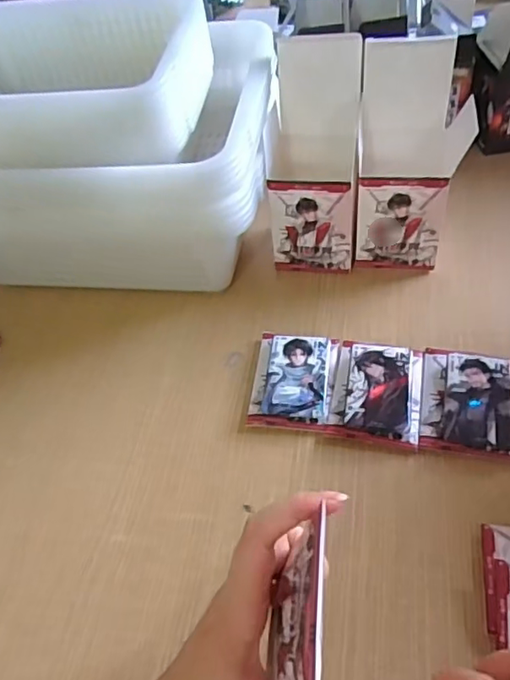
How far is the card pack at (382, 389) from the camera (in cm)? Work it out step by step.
Edges: (374, 343), (374, 443)
True span: about 8.4 cm
Span in pixels = 443 - 343 = 100 px
Focal length: about 570 px
Depth = focal length * true span / span in pixels = 570 * 8.4 / 100 = 47.9 cm
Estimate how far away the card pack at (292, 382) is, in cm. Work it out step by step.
Edges: (298, 336), (286, 428)
True span: about 8.2 cm
Span in pixels = sqrt((298 - 286)^2 + (428 - 336)^2) = 93 px
Depth = focal length * true span / span in pixels = 570 * 8.2 / 93 = 50.3 cm
